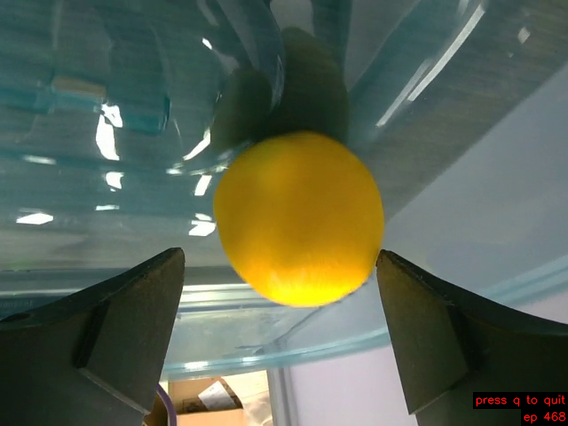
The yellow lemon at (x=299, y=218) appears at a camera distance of 120 millimeters.
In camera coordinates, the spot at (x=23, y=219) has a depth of 175 millimeters.
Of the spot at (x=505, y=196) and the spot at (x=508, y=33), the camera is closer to the spot at (x=508, y=33).
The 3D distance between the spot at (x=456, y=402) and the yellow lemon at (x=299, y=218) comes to 68 millimeters.
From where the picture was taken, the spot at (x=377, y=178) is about 193 millimeters away.
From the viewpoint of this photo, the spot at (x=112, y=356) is 87 millimeters away.
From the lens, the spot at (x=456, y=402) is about 80 millimeters away.
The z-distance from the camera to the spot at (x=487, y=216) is 219 millimeters.
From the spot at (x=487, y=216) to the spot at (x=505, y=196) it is 17 millimeters.
